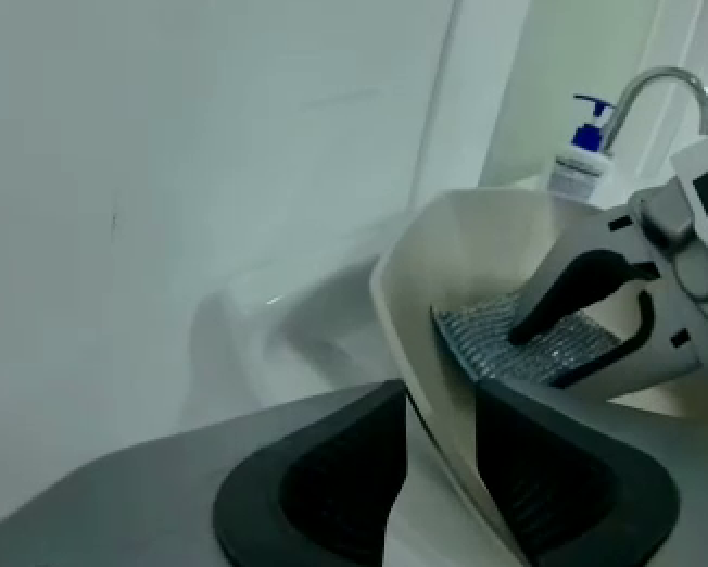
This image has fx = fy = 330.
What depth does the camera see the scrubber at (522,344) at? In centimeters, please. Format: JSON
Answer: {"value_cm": 19.9}
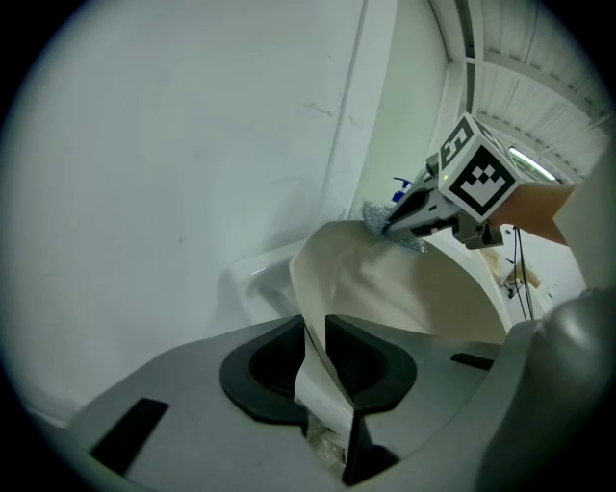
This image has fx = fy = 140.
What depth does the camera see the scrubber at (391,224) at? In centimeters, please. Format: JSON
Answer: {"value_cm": 21.3}
